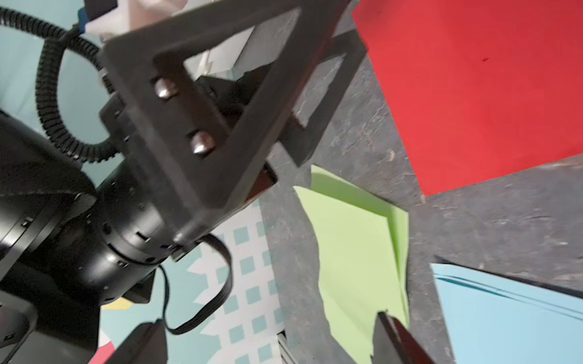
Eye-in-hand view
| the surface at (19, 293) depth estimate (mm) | 167 |
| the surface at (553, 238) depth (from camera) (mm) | 188 |
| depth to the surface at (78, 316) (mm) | 182 |
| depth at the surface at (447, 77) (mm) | 214 |
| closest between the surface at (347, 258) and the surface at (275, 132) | surface at (275, 132) |
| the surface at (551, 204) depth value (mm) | 183 |
